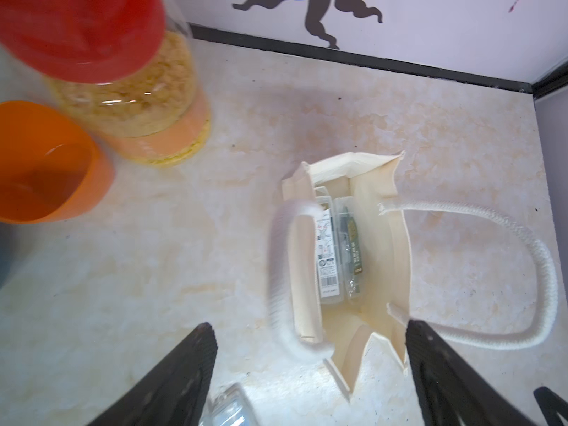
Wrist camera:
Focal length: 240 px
1. what correction lines the end effector up with the red-lidded jar at column 76, row 37? horizontal and vertical
left by 14.6 centimetres; up by 10.9 centimetres
2. Are the gripper fingertips closer than 18 centimetres to the orange cup at column 26, row 166? Yes or no?
no
3. Could you estimate how far the red-lidded jar at column 76, row 37 is from the camera?
15.0 centimetres
